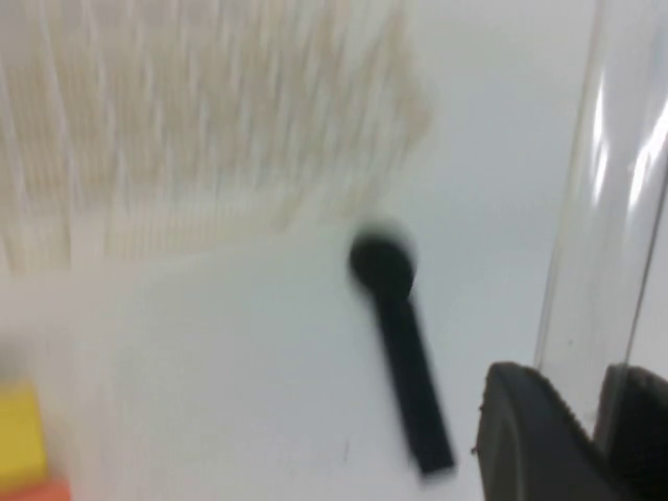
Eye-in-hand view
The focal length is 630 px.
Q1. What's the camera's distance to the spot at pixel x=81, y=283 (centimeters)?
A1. 37.8 centimeters.

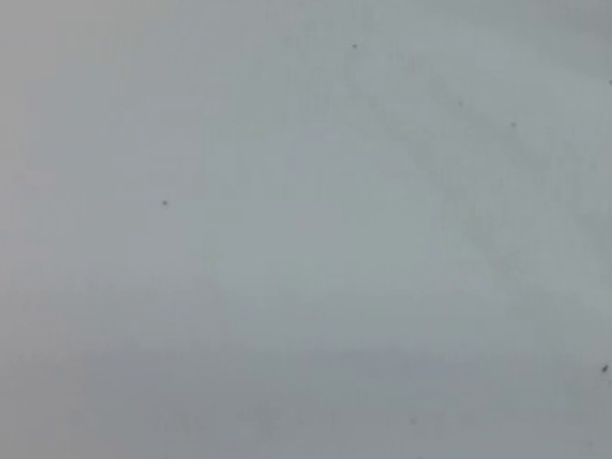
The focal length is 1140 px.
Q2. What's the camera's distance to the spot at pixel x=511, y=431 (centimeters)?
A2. 28.1 centimeters.

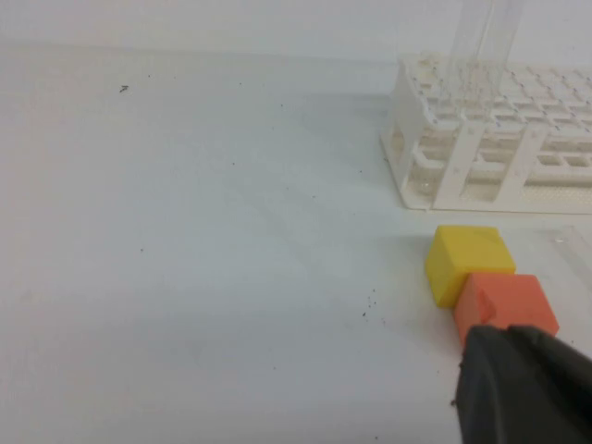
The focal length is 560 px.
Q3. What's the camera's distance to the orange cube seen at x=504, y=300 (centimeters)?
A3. 26.4 centimeters.

